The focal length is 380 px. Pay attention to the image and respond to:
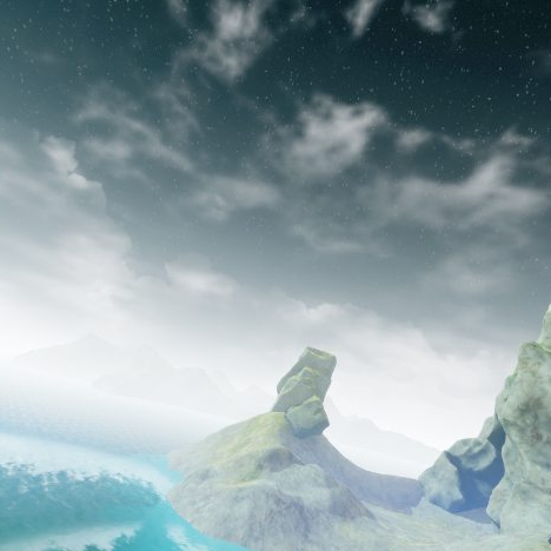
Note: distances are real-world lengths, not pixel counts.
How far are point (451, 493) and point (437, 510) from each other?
11.6ft

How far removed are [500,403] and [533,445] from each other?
11196 mm

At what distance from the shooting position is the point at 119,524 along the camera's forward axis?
138 feet

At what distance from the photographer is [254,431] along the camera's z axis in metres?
63.3

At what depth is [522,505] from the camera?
3768 centimetres

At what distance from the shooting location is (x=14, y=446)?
69.8 meters

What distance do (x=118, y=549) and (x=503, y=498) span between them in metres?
41.9

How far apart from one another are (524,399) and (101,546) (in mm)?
48960

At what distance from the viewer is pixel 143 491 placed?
54855mm

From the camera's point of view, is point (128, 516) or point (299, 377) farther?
point (299, 377)

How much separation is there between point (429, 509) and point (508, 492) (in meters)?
17.1

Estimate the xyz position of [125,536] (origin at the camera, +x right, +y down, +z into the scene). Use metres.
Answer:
(-16.05, 27.86, 38.46)

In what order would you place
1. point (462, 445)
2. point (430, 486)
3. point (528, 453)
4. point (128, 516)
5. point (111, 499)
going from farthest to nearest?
point (462, 445) → point (430, 486) → point (111, 499) → point (128, 516) → point (528, 453)

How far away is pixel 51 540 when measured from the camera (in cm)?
3707

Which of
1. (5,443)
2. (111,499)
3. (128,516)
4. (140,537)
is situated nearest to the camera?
(140,537)

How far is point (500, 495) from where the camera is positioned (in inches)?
1722

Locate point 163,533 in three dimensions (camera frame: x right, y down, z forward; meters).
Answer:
(-11.43, 26.19, 36.69)

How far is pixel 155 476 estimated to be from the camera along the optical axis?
191ft

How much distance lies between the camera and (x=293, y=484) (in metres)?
44.5

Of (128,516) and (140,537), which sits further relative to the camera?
(128,516)

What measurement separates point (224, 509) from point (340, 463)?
102ft

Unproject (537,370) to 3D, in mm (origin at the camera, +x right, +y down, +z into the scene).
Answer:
(31037, 11571, 46555)

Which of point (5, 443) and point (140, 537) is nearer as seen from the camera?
point (140, 537)
